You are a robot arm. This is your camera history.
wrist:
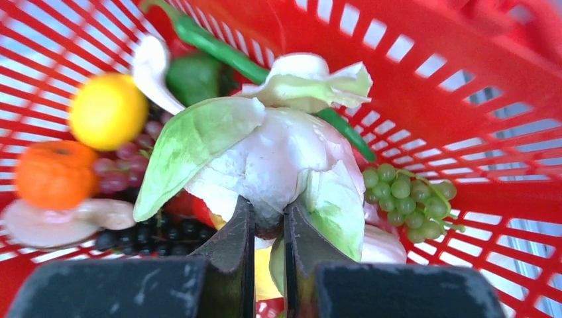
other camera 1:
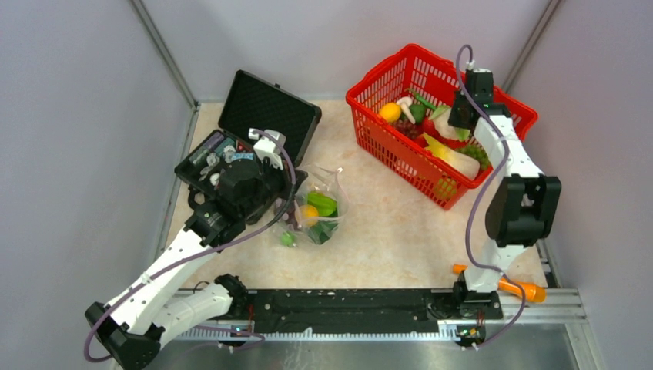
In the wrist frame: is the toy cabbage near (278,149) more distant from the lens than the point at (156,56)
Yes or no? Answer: no
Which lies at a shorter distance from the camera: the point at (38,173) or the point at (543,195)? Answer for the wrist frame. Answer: the point at (543,195)
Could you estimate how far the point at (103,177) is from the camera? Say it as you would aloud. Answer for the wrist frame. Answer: eleven inches
